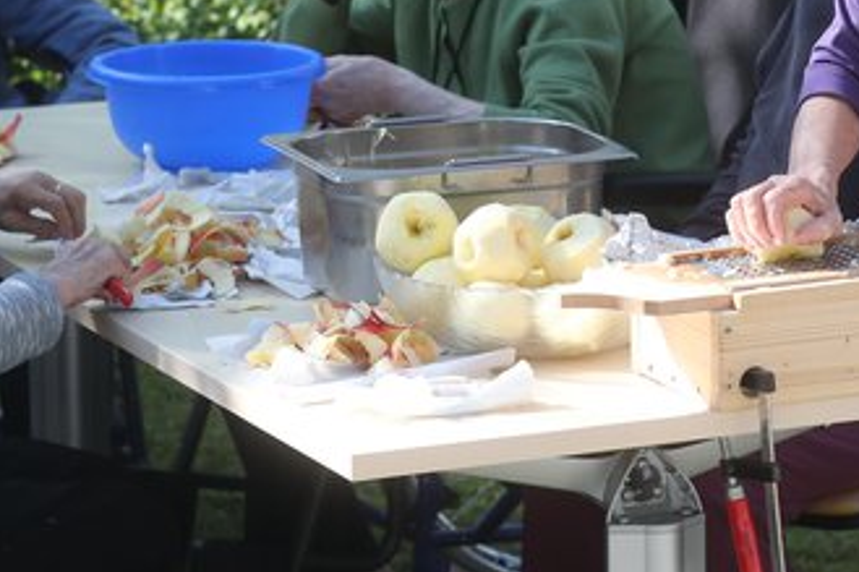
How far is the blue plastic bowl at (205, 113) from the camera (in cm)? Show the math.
Opposite edges: (88, 71), (323, 71)
Physical span ≈ 33.5 cm
Span in the image = 323 − 88 = 235 px
Focal length ≈ 4350 px
Depth = focal length × physical span / span in the image = 4350 × 33.5 / 235 = 620.1 cm
